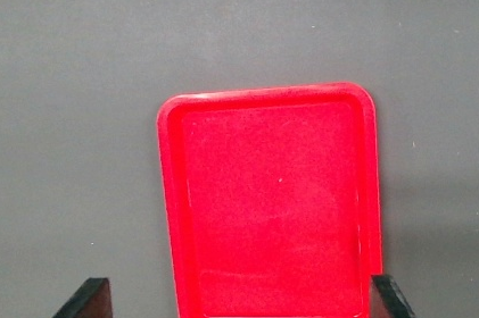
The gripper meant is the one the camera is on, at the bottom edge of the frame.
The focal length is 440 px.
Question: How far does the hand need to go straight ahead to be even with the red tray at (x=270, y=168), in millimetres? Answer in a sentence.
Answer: Along where the gripper points, the separation between its tips and the red tray at (x=270, y=168) is 402 millimetres.

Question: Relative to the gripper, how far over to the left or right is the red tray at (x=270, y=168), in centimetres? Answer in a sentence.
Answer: In the left-right direction, the red tray at (x=270, y=168) is displaced from the claw by 1.0 centimetres right.

